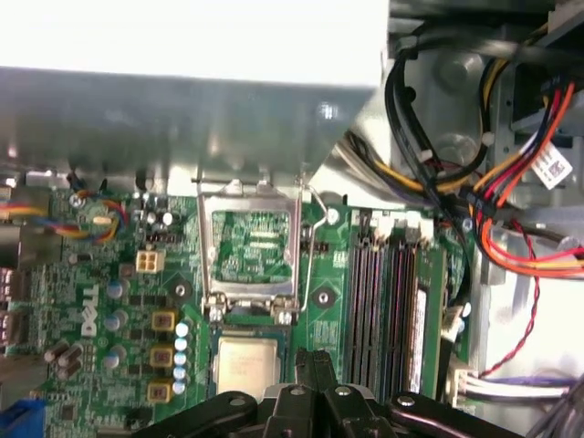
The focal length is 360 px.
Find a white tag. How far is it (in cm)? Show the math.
Position in the image: (554, 168)
Opposite edges: (538, 176), (562, 155)
Apparent size = √((562 − 538)² + (176 − 155)²) = 32 px
Real size ≈ 1.4 cm
Distance from the camera = focal length × real size / apparent size = 360 × 1.4 / 32 = 15.7 cm
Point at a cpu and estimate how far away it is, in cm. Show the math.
Position in the image: (247, 364)
Opposite edges: (216, 368), (279, 368)
Apparent size = 279 − 216 = 63 px
Real size ≈ 3.2 cm
Distance from the camera = focal length × real size / apparent size = 360 × 3.2 / 63 = 18.3 cm
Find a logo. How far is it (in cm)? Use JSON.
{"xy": [88, 311], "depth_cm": 18.9}
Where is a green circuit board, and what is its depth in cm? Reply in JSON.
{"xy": [328, 323], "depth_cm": 19.3}
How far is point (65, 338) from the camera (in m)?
0.188
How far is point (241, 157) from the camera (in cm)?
11.5
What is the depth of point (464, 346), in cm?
20.2
